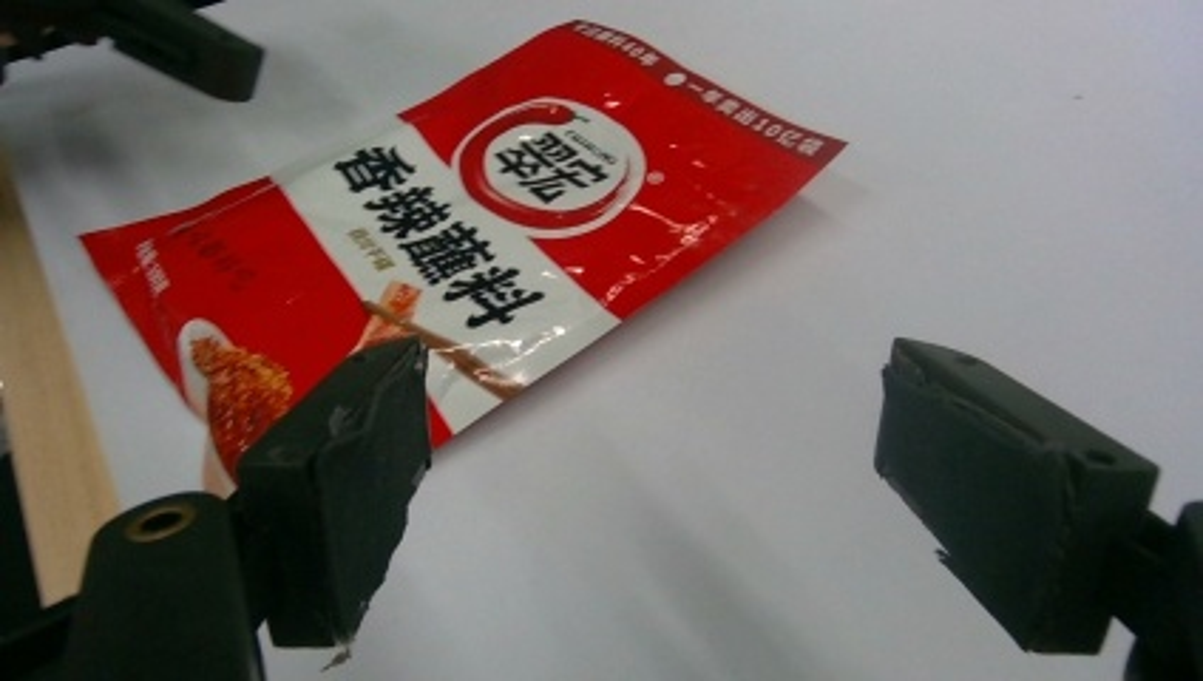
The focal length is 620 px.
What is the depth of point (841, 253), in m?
0.22
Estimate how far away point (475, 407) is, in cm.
17.4
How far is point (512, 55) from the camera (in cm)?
28.3
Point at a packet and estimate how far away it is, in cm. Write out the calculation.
Position in the image: (483, 234)
Edge pixels: (175, 379), (774, 114)
Span in the image = sqrt((774 - 175)**2 + (379 - 114)**2) = 655 px
Actual span ~ 22.0 cm
Distance from the camera = focal length * actual span / span in the image = 620 * 22.0 / 655 = 20.8 cm
